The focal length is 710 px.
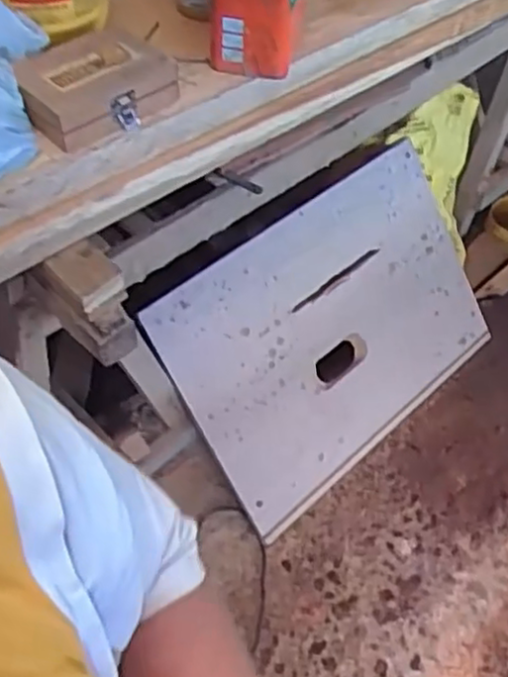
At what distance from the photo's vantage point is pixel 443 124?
1.622 metres

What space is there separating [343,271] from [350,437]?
373 millimetres

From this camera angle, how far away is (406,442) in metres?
1.629

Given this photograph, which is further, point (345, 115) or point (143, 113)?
point (345, 115)

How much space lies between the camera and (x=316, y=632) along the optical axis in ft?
4.681

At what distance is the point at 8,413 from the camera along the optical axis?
277mm

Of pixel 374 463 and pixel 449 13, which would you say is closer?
pixel 449 13

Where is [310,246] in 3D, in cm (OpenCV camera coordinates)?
(12.1, -19.6, 150.6)

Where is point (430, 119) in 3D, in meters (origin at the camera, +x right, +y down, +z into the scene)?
(0.408, -0.507, 1.604)

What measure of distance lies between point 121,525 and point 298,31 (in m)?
0.817

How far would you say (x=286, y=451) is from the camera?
1518 millimetres

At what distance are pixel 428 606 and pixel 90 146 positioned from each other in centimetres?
113.3

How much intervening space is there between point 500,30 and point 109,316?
1.003 metres

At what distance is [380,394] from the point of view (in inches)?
64.55

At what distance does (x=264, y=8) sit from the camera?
2.789 ft

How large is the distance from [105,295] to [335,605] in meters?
0.926

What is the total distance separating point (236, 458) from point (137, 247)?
58.2cm

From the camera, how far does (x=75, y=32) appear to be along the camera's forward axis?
0.878 meters

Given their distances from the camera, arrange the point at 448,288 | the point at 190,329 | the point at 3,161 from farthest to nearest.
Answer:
1. the point at 448,288
2. the point at 190,329
3. the point at 3,161

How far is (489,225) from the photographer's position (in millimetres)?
1970

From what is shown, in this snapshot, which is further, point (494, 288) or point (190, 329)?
point (494, 288)

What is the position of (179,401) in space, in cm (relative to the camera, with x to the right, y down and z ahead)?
(-14.6, 12.2, 140.8)

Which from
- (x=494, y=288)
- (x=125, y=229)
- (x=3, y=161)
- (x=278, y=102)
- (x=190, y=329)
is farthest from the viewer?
(x=494, y=288)
